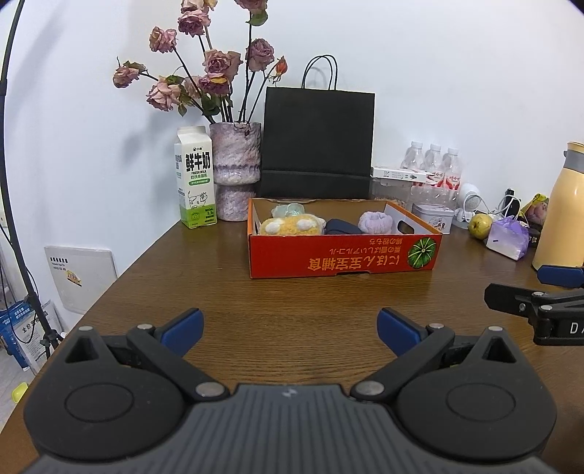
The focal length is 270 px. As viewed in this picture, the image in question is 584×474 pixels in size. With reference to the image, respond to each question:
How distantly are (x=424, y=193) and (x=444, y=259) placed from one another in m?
0.259

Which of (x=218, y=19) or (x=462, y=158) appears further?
(x=462, y=158)

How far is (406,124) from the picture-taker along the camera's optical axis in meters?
0.659

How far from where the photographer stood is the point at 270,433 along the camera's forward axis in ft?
0.147

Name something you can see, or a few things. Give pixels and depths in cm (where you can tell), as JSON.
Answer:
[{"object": "lilac fuzzy roll", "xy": [375, 222], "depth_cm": 52.5}, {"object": "yellow flask", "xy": [564, 208]}, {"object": "milk carton", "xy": [195, 182], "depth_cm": 57.2}, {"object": "red cardboard box", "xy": [343, 260], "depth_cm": 41.1}, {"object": "black paper bag", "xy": [317, 144], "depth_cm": 58.6}, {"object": "dark blue pouch", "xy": [341, 226], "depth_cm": 50.1}]

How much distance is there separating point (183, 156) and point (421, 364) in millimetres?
585

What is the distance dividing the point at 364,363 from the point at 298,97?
544 millimetres

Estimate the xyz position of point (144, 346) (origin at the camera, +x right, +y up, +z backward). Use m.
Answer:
(-0.048, -0.034, -0.076)

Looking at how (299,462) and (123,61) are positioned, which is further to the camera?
(123,61)

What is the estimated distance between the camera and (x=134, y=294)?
35.0 centimetres

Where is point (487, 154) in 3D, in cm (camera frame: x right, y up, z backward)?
(62.8, 28.6, -67.0)

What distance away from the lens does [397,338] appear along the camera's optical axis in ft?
0.377

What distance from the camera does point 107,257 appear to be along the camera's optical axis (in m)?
0.822

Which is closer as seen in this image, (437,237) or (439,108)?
(437,237)

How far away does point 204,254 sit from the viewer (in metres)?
0.486

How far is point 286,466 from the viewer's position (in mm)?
36

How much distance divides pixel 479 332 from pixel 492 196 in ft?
2.203

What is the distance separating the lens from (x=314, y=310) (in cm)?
34.3
